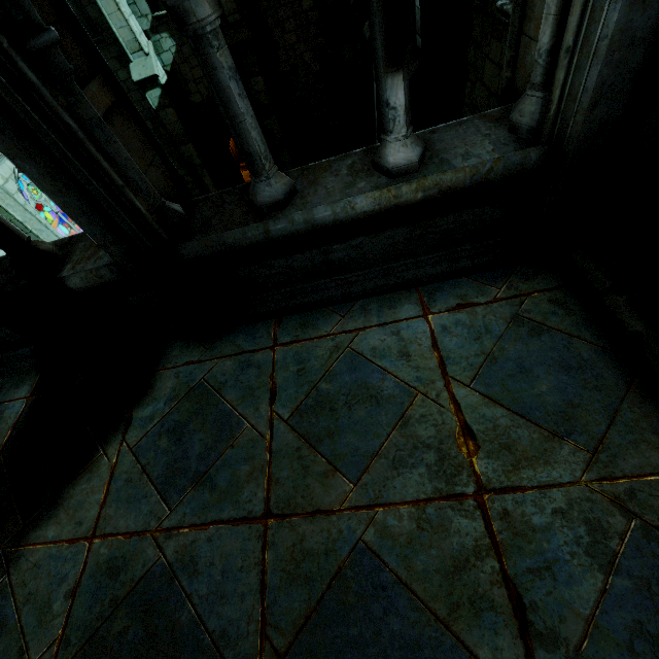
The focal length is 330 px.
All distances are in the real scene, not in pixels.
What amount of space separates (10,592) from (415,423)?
122 inches

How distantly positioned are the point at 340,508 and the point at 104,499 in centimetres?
188

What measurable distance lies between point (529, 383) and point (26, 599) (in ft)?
12.4

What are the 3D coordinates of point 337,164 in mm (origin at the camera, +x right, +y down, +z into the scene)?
(62, -1330, 2652)

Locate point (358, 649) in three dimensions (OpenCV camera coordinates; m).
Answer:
(0.15, 1.66, 1.71)

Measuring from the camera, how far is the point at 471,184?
7.39ft

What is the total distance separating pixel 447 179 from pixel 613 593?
8.00 ft

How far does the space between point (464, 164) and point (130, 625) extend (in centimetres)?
364

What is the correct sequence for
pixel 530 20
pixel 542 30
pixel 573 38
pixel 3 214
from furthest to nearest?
pixel 3 214 → pixel 530 20 → pixel 542 30 → pixel 573 38

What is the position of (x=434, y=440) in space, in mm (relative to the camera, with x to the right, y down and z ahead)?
(696, 737, 2193)

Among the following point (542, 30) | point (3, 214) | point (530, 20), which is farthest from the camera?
point (3, 214)

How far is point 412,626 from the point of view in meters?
1.71

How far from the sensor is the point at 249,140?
2.15 metres

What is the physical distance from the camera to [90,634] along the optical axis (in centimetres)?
206

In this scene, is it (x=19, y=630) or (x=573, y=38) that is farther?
(x=19, y=630)

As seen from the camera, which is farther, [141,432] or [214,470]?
[141,432]

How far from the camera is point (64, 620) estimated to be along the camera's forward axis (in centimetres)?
214

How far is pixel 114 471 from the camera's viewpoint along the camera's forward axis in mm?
2684

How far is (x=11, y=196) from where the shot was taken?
10516 mm

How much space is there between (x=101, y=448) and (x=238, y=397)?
1.28m

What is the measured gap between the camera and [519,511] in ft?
6.11

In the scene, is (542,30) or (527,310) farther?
(527,310)

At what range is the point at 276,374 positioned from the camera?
9.24ft
